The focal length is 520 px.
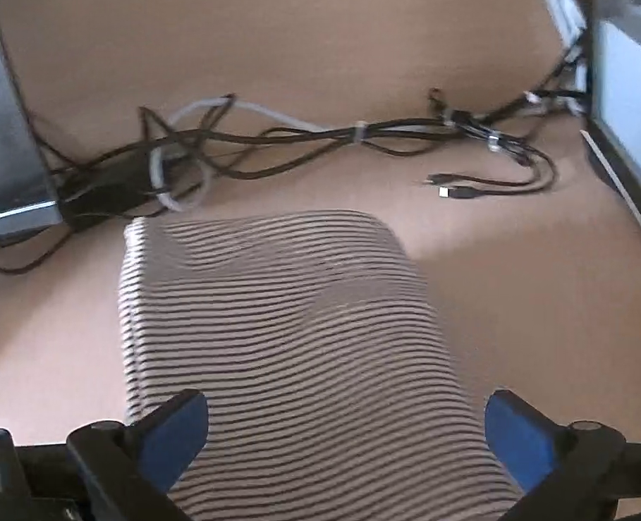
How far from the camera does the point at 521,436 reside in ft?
0.31

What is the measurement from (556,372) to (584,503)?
207mm

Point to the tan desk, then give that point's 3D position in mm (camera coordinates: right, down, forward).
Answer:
(266, 9), at (-47, -212, 406)

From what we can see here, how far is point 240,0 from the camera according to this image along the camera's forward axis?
1.319 feet

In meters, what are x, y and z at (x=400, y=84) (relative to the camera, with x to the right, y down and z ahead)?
(0.070, -0.156, 0.442)

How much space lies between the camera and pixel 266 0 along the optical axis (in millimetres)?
402

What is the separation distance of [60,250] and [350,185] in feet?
0.90

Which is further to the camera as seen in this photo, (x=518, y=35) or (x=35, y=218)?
(x=518, y=35)

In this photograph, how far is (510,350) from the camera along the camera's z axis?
0.874 feet

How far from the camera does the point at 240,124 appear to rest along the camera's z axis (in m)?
0.45

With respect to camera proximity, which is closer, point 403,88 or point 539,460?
point 539,460

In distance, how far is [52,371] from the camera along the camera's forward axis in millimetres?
328

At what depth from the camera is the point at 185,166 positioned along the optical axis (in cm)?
44.3

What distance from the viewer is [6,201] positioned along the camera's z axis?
30.1 cm

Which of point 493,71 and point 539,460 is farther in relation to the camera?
point 493,71

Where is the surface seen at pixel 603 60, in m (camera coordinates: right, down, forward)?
(0.209, -0.150, 0.328)

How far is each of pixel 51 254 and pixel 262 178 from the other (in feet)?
0.70

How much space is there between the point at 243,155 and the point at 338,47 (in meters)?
0.13
